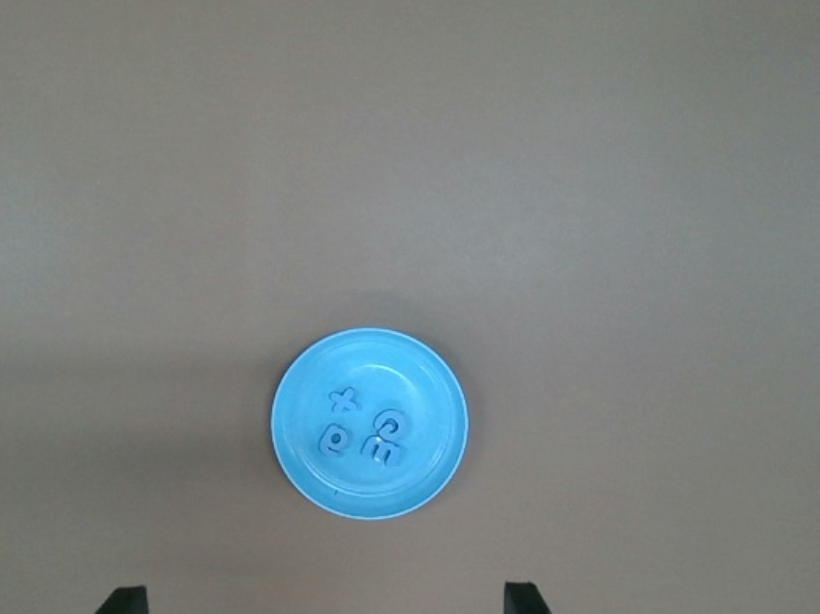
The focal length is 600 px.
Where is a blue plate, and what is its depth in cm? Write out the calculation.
Position in the image: (371, 423)
Edges: (271, 423), (467, 423)
Size in pixels = 467 - 271 = 196 px
Real size ≈ 19.7 cm
Depth = focal length * real size / size in pixels = 600 * 19.7 / 196 = 60.3 cm
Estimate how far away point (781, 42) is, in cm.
57.0
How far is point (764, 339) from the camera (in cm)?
60.9
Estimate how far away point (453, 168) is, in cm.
59.3
